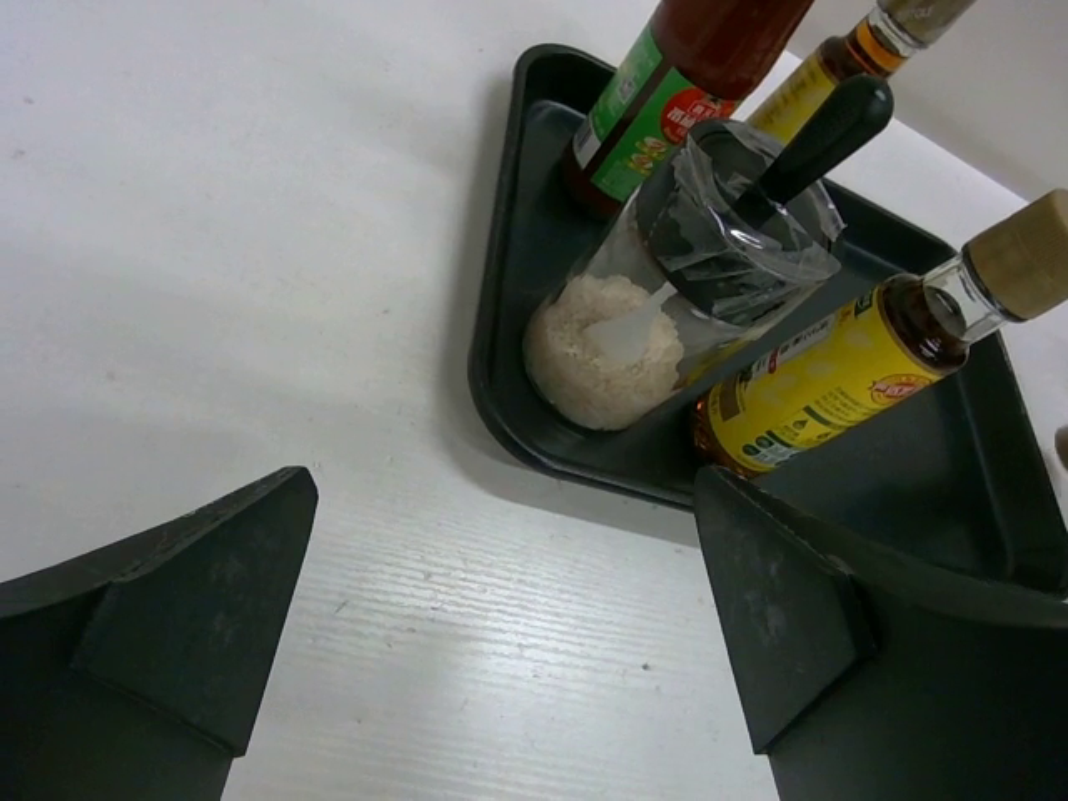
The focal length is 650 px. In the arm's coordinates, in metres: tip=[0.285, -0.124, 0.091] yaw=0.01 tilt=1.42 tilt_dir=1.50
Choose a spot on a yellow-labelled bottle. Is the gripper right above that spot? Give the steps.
Yellow-labelled bottle: pixel (903, 337)
Spot straight below the gripper: (398, 568)
Gap right in the picture ≈ 0.125 m
Gap up in the picture ≈ 0.061 m
Picture right, in the arm's axes = (cos(yaw), sin(yaw)) = (cos(0.01), sin(0.01)) = (1.000, 0.010)
Picture up, in the arm's axes = (-sin(yaw), cos(yaw)) = (-0.010, 1.000)
Move = gap right × picture right + gap up × picture up = 0.125 × (1.000, 0.010) + 0.061 × (-0.010, 1.000) = (0.124, 0.062) m
Goal = tip + move = (0.285, -0.124) + (0.124, 0.062) = (0.409, -0.062) m
Distance to move = √(0.124² + 0.062²) = 0.139 m
Lined up (within 0.02 m)? 0.139 ≥ 0.02, so no
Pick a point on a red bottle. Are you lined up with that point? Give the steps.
Red bottle: pixel (703, 54)
Spot straight below the gripper: (398, 568)
Gap right in the picture ≈ 0.071 m
Gap up in the picture ≈ 0.181 m
Picture right, in the arm's axes = (cos(yaw), sin(yaw)) = (cos(0.01), sin(0.01)) = (1.000, 0.010)
Picture up, in the arm's axes = (-sin(yaw), cos(yaw)) = (-0.010, 1.000)
Move = gap right × picture right + gap up × picture up = 0.071 × (1.000, 0.010) + 0.181 × (-0.010, 1.000) = (0.069, 0.182) m
Goal = tip + move = (0.285, -0.124) + (0.069, 0.182) = (0.354, 0.058) m
Distance to move = √(0.069² + 0.182²) = 0.195 m
Lined up (within 0.02 m)? 0.195 ≥ 0.02, so no
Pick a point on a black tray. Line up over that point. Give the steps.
Black tray: pixel (943, 479)
Spot straight below the gripper: (398, 568)
Gap right in the picture ≈ 0.300 m
Gap up in the picture ≈ 0.083 m
Picture right, in the arm's axes = (cos(yaw), sin(yaw)) = (cos(0.01), sin(0.01)) = (1.000, 0.010)
Picture up, in the arm's axes = (-sin(yaw), cos(yaw)) = (-0.010, 1.000)
Move = gap right × picture right + gap up × picture up = 0.300 × (1.000, 0.010) + 0.083 × (-0.010, 1.000) = (0.299, 0.086) m
Goal = tip + move = (0.285, -0.124) + (0.299, 0.086) = (0.584, -0.038) m
Distance to move = √(0.299² + 0.086²) = 0.311 m
Lined up before the move (within 0.02 m)? 0.311 ≥ 0.02, so no
